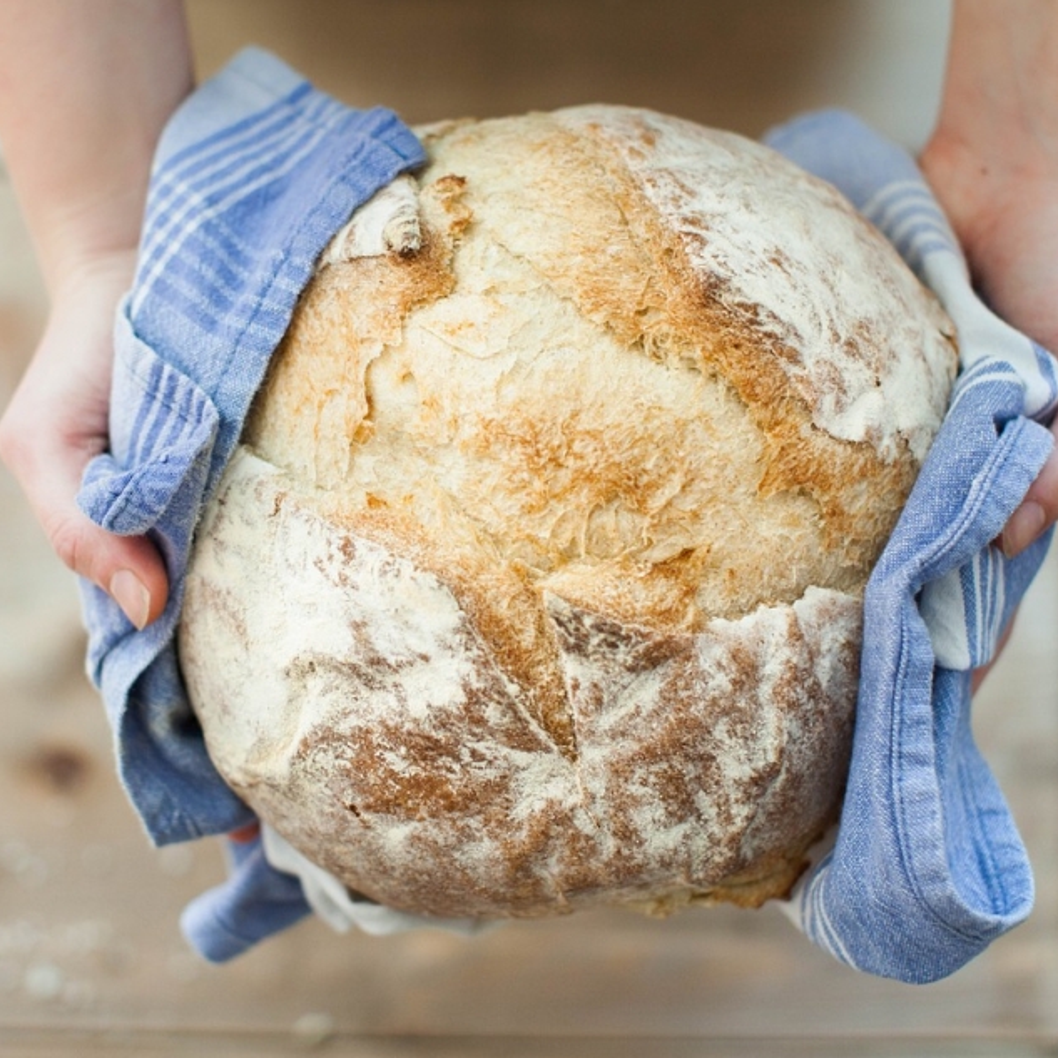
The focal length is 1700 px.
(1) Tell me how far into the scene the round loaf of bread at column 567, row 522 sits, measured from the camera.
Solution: About 495 millimetres
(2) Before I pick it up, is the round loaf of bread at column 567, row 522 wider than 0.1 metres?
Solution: Yes
